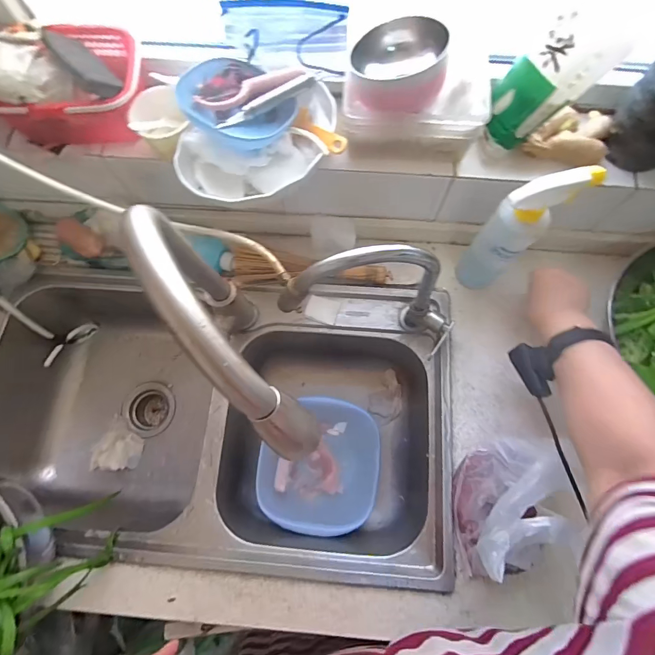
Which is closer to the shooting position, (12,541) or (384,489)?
(12,541)

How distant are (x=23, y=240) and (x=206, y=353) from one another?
0.659 metres

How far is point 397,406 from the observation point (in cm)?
72.2

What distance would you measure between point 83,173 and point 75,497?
499 millimetres

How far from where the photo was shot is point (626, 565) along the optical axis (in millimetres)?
266

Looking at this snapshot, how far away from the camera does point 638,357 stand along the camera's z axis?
1.940 feet

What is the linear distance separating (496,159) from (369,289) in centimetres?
26.1

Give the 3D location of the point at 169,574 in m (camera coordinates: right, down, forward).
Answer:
(-0.216, 0.339, 0.525)

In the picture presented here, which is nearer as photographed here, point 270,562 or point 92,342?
point 270,562

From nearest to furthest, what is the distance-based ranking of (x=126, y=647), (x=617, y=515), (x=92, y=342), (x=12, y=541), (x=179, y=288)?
(x=179, y=288) < (x=617, y=515) < (x=12, y=541) < (x=92, y=342) < (x=126, y=647)

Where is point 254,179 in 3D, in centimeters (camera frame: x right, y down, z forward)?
(-9.8, -20.1, 50.7)

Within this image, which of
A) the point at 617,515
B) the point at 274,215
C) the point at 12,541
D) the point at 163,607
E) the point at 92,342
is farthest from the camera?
the point at 92,342

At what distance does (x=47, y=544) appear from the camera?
50.8cm

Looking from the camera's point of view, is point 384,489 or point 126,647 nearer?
point 384,489

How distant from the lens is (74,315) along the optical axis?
0.756 m

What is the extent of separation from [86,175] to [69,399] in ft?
1.450

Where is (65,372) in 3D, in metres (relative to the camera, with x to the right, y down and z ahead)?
(-0.522, 0.089, 0.758)

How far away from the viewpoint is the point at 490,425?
1.854ft

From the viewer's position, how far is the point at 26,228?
2.231ft

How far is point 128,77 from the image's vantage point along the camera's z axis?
1.592 ft

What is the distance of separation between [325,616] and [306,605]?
28 mm

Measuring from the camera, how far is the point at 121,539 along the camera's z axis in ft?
1.799

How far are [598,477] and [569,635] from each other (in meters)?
0.147
